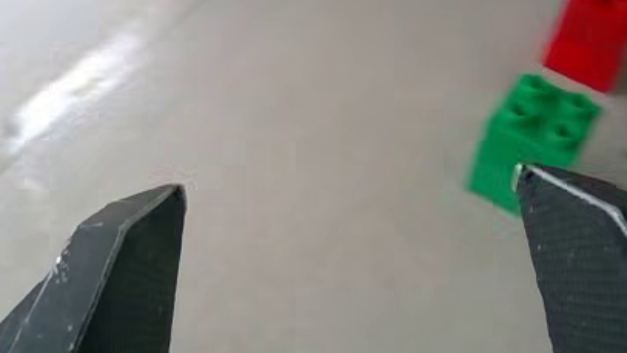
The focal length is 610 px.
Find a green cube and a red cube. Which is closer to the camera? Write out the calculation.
Green cube: pixel (539, 125), depth ≈ 20.0 cm
Red cube: pixel (606, 11), depth ≈ 23.4 cm
Comparison: 20.0 < 23.4
Closer: green cube
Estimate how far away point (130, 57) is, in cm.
27.0
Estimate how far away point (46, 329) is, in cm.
6.3
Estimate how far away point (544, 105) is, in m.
0.20
